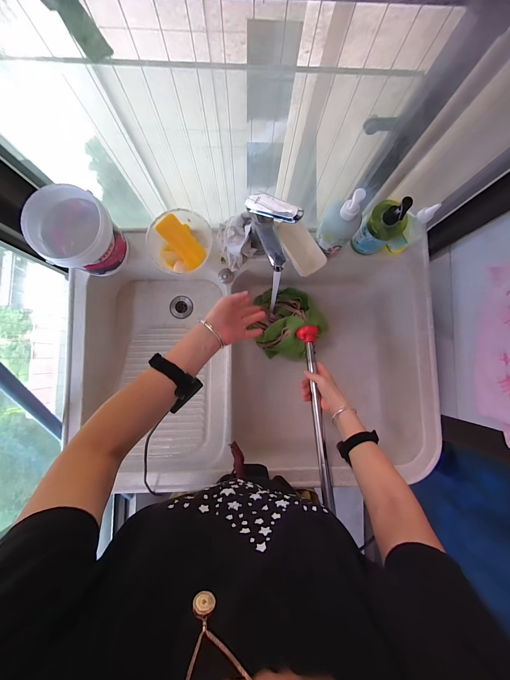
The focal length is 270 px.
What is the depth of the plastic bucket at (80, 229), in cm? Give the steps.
Opposite edges: (21, 231), (121, 231)
Actual span ≈ 20.9 cm
Apparent span = 121 - 21 = 100 px
Depth = focal length · actual span / apparent span = 270 · 20.9 / 100 = 56.4 cm
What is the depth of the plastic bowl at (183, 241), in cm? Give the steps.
Opposite edges: (145, 240), (212, 240)
Actual span ≈ 15.4 cm
Apparent span = 212 - 145 = 67 px
Depth = focal length · actual span / apparent span = 270 · 15.4 / 67 = 62.1 cm
